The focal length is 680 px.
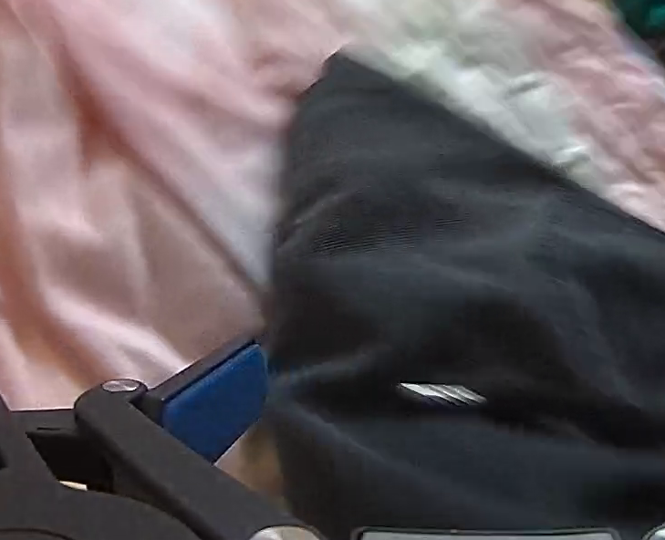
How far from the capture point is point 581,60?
56.9 centimetres

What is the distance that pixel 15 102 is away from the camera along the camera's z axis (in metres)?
0.20

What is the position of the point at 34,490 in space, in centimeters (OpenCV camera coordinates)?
(-3.6, 2.6, 7.3)

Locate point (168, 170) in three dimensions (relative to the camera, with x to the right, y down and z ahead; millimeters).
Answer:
(-56, -32, 224)

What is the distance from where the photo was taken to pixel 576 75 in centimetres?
54.6

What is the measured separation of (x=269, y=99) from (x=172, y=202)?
0.08 metres

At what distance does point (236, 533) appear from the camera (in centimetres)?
7.1

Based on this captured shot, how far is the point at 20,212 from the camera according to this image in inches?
7.37

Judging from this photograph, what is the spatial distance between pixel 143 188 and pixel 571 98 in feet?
1.33

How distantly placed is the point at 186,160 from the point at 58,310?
0.07 m

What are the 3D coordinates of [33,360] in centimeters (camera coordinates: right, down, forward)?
(-8.3, 2.6, 17.6)

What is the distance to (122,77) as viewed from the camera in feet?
0.75

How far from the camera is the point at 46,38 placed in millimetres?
214

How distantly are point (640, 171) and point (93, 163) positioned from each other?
46.5 centimetres

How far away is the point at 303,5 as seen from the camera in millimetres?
337

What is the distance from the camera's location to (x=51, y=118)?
20.5 cm
